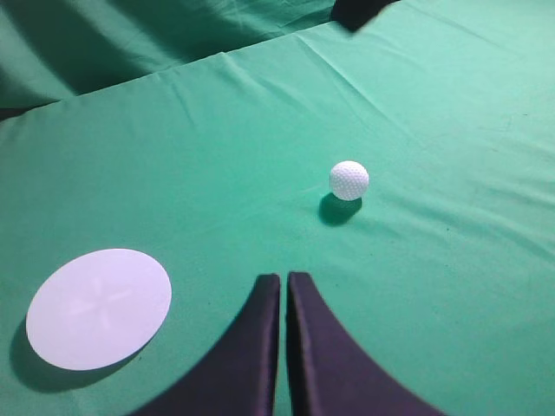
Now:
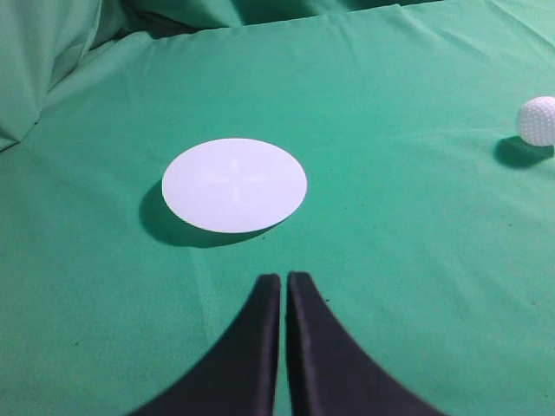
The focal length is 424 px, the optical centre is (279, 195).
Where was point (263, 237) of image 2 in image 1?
[140, 358]
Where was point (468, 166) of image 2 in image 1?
[301, 232]
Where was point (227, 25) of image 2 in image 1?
[57, 99]
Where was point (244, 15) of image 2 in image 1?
[73, 85]
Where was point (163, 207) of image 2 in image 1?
[35, 350]
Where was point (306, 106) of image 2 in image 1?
[156, 191]
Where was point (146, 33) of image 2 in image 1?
out of view
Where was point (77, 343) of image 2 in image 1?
out of view
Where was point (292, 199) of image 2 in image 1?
[159, 307]
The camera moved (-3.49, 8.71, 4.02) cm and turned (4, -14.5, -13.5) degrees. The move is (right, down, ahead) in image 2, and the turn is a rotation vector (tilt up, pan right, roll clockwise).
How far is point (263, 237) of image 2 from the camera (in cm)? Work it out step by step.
In image 1: (140, 358)
Lens distortion: small
Corrected for the turn = (140, 358) rotated by (-4, 14.5, 13.5) degrees = (213, 358)
Shift in y = 358 − 237 = 121 px
Pixels from centre = 358 − 195 = 163 px
Depth = (focal length × move down − pixels from centre × move ahead) / shift = (424 × 8.71 − 163 × 4.02) / 121 = (3693.04 − 655.26) / 121 = 3037.78 / 121 = 25.1 cm
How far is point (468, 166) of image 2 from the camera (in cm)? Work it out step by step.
In image 1: (301, 232)
Lens distortion: small
Corrected for the turn = (301, 232) rotated by (-4, 14.5, 13.5) degrees = (399, 282)
Shift in y = 282 − 166 = 116 px
Pixels from centre = 282 − 195 = 87 px
Depth = (focal length × move down − pixels from centre × move ahead) / shift = (424 × 8.71 − 87 × 4.02) / 116 = (3693.04 − 349.74) / 116 = 3343.3 / 116 = 28.8 cm
